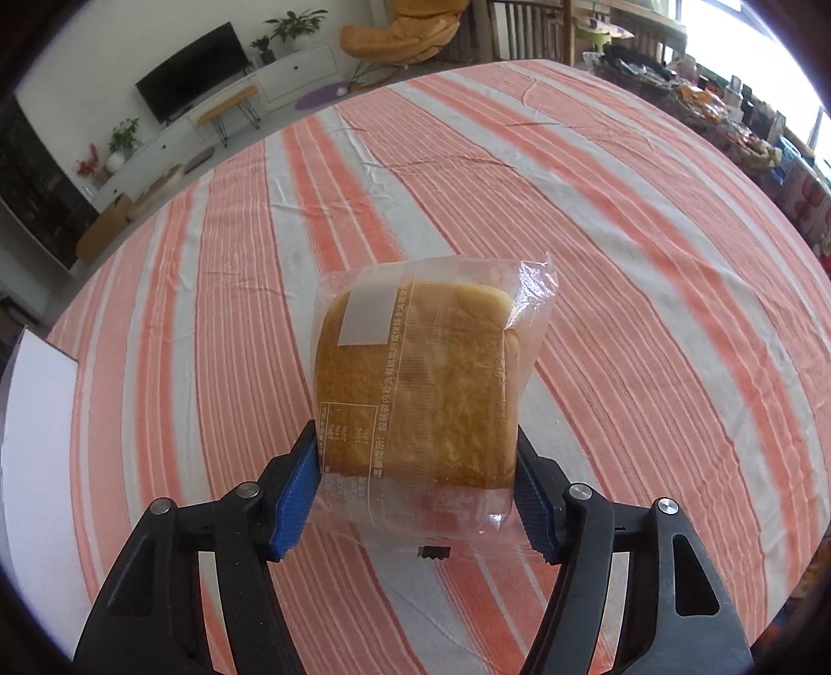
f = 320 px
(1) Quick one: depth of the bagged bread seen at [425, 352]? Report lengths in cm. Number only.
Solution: 10.0
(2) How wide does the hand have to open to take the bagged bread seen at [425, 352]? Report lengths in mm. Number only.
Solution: 67
